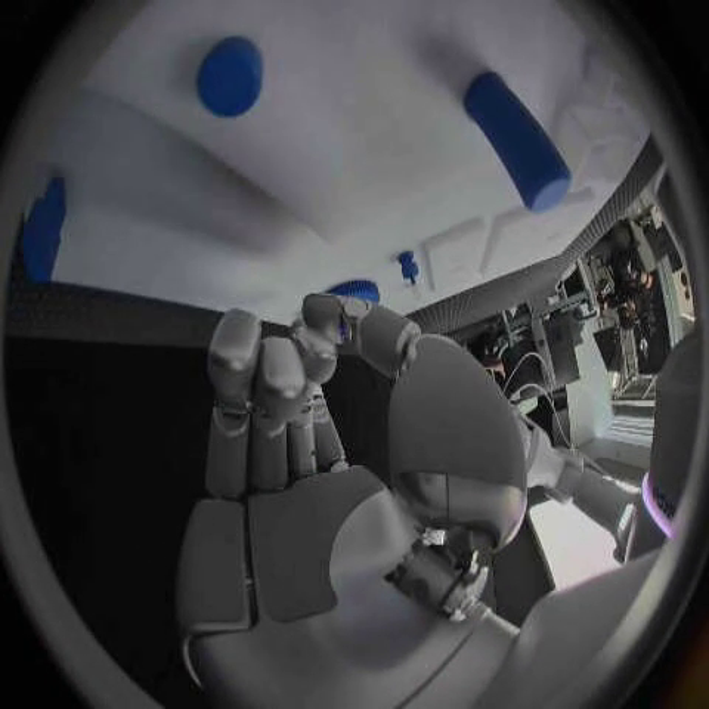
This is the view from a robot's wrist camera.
**Question:** Judging by depth only, is the spot at pixel (387, 260) nearer to the viewer than the spot at pixel (242, 219)?
**Answer:** No.

**Question:** Judging from the image, how far is the spot at pixel (186, 315) from the spot at pixel (420, 163)? Round it.
**Answer:** 19 centimeters.

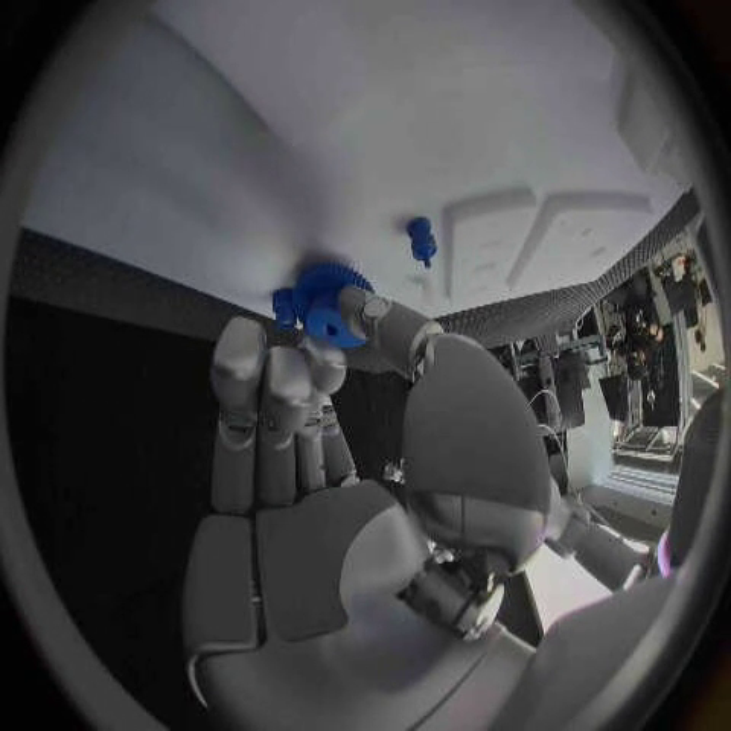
**Question:** Judging by depth only, is the spot at pixel (477, 268) nearer to the viewer than the spot at pixel (276, 229)?
**Answer:** No.

**Question:** Judging from the image, how far is the spot at pixel (477, 268) from the spot at pixel (276, 229)? Round it.
**Answer:** 14 centimeters.

